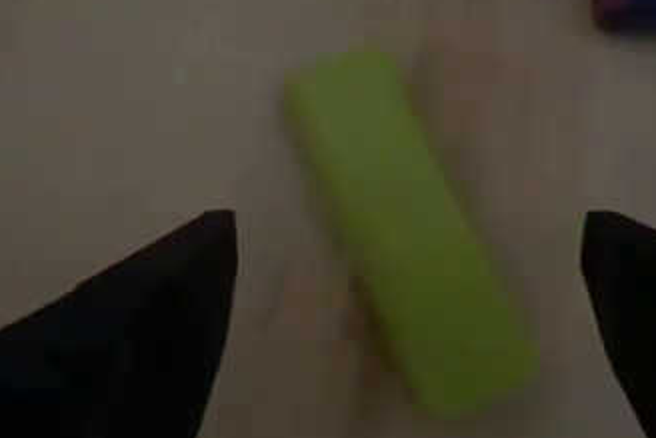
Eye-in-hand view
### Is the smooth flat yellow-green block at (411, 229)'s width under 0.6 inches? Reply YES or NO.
NO

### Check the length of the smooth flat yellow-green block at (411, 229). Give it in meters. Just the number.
0.077

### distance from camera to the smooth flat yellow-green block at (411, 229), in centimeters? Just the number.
13.1

